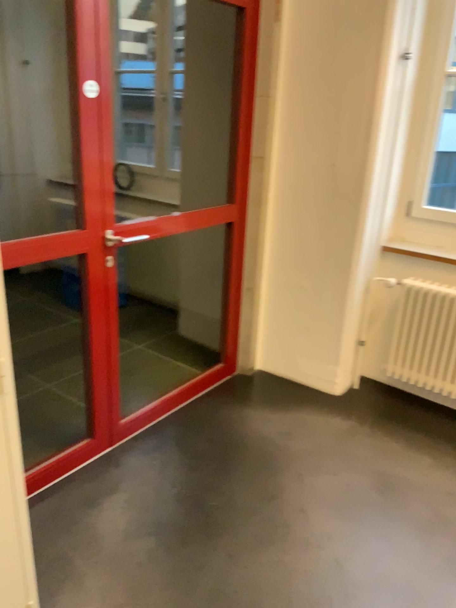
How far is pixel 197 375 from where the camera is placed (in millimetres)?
3143

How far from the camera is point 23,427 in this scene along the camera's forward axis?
2596 millimetres

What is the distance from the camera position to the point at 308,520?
2.11 metres

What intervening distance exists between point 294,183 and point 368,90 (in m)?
0.60

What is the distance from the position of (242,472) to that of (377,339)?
1.20 metres

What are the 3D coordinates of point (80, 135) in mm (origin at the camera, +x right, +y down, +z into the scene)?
(-562, -622, 1954)

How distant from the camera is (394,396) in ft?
10.2

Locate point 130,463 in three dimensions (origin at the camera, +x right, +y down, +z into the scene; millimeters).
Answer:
(-452, 776, 2383)

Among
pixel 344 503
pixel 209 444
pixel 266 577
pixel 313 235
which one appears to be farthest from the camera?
pixel 313 235

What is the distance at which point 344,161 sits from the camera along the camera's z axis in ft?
8.70

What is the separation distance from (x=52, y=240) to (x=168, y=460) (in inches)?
45.9

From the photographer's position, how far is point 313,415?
9.38ft

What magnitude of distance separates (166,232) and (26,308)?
224cm

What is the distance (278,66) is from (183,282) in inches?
62.9

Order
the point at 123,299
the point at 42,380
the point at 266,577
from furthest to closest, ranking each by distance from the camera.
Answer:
the point at 123,299
the point at 42,380
the point at 266,577

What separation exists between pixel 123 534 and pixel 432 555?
1205mm

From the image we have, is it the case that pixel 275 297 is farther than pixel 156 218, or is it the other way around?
pixel 275 297

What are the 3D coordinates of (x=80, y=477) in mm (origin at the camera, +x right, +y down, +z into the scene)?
(-651, 802, 2266)

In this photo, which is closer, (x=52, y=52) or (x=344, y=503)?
(x=344, y=503)

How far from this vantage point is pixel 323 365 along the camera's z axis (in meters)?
3.06

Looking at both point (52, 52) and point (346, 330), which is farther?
point (52, 52)

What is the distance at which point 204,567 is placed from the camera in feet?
6.12

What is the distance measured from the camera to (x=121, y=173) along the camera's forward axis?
4055 millimetres
